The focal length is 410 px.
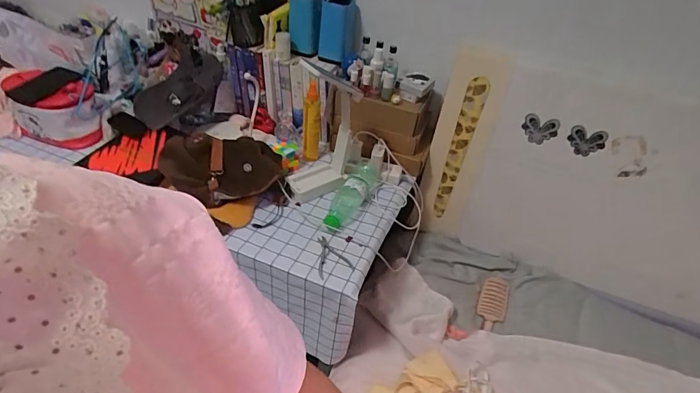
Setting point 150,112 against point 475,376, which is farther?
point 150,112

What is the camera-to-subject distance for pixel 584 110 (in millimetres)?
1049

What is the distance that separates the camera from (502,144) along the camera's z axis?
1.024 metres

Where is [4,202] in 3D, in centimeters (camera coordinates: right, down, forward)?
(-12.7, 0.2, 15.2)

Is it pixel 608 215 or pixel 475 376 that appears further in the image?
pixel 608 215

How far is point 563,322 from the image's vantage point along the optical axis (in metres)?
1.042

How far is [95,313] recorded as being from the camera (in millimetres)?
166

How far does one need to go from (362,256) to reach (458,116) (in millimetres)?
446

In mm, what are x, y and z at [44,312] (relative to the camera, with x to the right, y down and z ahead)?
(-117, 45, 159)

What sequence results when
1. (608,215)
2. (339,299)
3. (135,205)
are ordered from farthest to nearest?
1. (608,215)
2. (339,299)
3. (135,205)

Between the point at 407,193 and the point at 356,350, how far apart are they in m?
0.404

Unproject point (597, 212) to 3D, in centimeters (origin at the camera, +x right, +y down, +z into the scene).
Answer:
(61.4, 3.9, 102.5)

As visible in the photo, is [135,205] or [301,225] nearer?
[135,205]

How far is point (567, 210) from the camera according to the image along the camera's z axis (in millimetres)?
1057

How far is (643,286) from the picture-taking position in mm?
1049

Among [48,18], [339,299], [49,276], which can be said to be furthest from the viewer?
[48,18]

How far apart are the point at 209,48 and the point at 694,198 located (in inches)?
51.70

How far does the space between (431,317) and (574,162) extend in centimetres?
50.3

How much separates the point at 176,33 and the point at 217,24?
0.495 feet

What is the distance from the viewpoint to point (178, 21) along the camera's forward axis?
1.207m

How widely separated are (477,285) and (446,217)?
204 millimetres

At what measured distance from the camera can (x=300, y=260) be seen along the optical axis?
0.846 metres

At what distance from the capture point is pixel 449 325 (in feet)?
3.330
